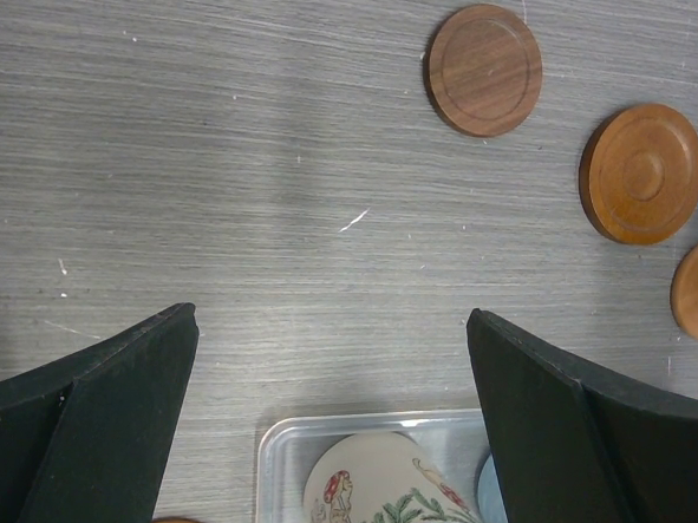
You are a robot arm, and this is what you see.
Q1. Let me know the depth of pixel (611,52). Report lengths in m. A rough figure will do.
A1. 0.36m

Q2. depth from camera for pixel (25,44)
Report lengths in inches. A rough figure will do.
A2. 10in

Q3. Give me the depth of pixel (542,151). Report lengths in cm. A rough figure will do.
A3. 35cm

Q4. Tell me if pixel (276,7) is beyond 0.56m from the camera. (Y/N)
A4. N

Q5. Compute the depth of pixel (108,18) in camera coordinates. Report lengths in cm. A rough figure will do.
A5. 27cm

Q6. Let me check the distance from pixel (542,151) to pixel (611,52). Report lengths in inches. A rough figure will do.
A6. 4in

